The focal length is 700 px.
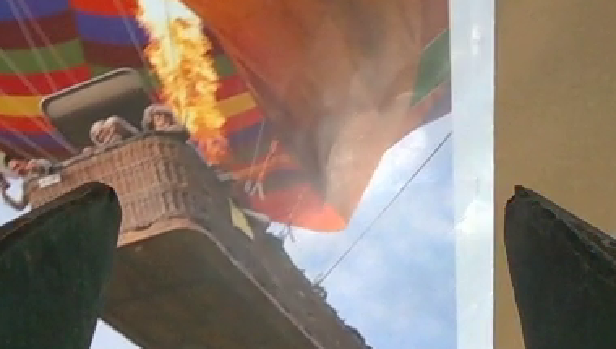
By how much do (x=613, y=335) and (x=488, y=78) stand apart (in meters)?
0.179

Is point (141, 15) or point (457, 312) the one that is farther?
point (457, 312)

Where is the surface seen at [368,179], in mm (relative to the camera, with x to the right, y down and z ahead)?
(25, 2, 284)

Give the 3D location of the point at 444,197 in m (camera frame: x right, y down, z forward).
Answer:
(0.056, 0.009, 0.287)

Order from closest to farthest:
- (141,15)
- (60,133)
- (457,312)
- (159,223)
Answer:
1. (141,15)
2. (60,133)
3. (159,223)
4. (457,312)

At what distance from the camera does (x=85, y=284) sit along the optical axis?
13.7cm

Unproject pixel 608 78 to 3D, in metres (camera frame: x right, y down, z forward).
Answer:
(0.114, -0.036, 0.259)

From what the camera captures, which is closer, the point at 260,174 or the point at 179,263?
the point at 260,174

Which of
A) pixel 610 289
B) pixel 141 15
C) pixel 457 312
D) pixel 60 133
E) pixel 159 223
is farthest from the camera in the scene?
pixel 457 312

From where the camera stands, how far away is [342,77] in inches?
10.27

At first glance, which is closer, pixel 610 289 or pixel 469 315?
pixel 610 289

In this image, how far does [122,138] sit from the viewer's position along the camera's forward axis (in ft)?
0.910

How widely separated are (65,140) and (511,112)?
0.573 feet

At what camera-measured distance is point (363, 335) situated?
0.327 m

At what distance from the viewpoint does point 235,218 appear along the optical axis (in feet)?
0.968

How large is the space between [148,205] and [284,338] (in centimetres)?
9.1

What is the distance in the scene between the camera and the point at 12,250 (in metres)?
0.107

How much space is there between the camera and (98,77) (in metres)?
0.264

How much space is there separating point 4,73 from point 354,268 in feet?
0.530

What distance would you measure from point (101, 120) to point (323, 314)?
130 mm

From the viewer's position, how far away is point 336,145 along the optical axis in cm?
27.6

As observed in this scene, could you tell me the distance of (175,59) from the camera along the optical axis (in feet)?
0.850

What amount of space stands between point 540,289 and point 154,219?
202 millimetres
